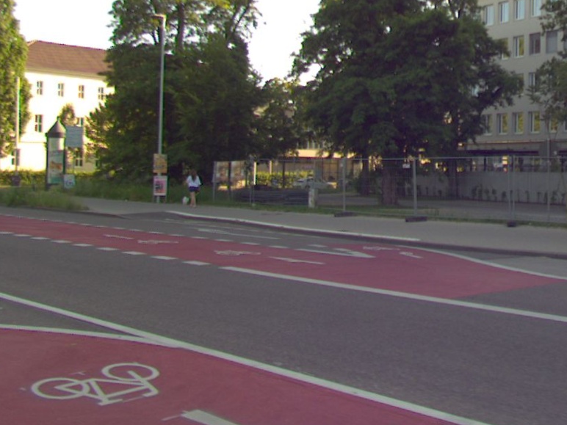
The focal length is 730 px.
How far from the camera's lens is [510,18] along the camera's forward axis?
59.7 metres

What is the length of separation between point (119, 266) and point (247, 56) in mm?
41663

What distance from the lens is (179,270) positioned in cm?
1187

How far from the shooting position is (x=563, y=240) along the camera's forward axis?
1690 cm

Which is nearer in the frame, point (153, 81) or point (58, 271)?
point (58, 271)

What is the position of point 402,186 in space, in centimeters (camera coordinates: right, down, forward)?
(618, -124, 3760)

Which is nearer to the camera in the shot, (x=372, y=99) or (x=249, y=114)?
(x=372, y=99)

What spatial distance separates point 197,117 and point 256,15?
17559 millimetres

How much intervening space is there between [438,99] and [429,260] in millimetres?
21459

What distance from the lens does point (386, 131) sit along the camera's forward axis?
3419 cm

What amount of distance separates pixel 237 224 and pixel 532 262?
13.3m

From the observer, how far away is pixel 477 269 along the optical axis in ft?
39.2

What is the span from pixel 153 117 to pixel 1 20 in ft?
143

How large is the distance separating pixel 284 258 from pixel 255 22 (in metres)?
37.5

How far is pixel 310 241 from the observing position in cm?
1923

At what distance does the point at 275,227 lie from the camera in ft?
77.4

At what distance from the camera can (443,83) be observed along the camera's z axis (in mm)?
34375

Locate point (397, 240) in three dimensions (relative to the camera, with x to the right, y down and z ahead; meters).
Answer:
(2.84, 0.69, 18.12)

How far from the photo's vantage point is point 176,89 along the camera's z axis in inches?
1652

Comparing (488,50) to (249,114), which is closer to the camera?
(249,114)

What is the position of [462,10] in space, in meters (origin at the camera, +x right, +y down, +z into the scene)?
(12.57, -13.92, 50.06)

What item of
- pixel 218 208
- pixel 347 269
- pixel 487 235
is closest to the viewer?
pixel 347 269

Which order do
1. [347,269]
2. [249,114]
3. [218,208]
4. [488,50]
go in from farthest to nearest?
[488,50] > [249,114] > [218,208] > [347,269]
